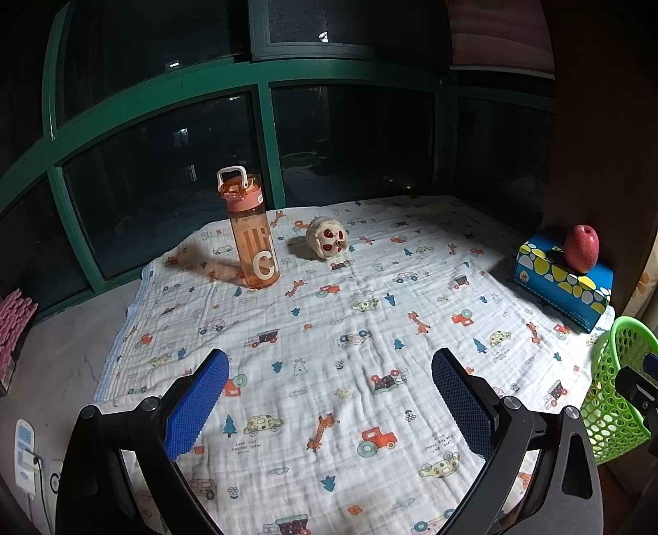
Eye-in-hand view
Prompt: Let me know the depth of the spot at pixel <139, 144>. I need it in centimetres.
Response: It's about 42.9 cm away.

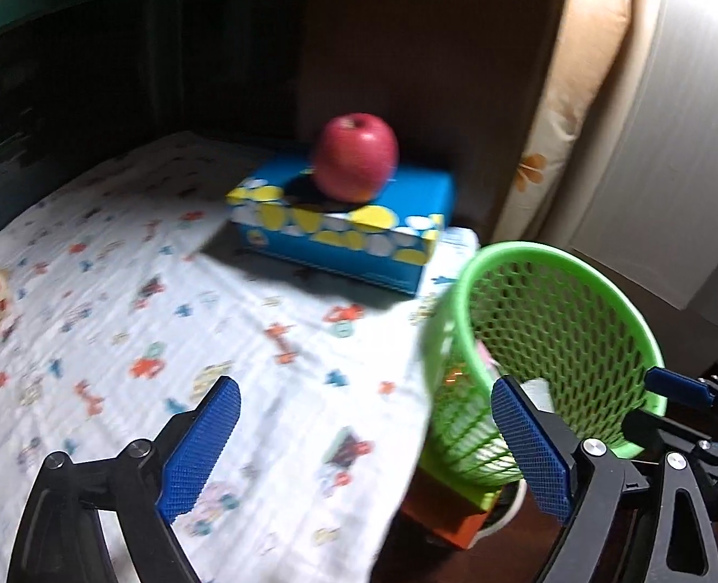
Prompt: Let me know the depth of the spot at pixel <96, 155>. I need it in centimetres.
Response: It's about 51.9 cm away.

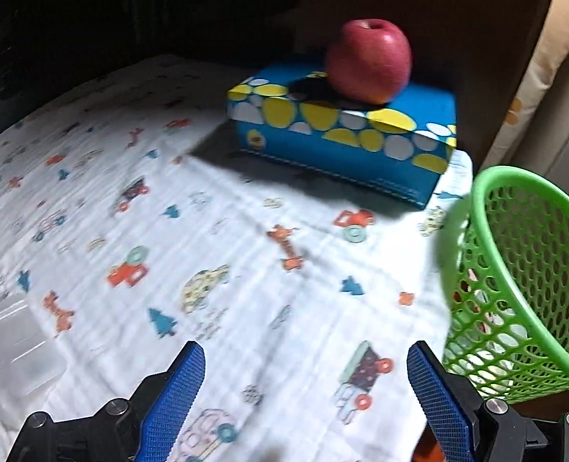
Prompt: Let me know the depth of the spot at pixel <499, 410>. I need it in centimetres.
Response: It's about 5.8 cm away.

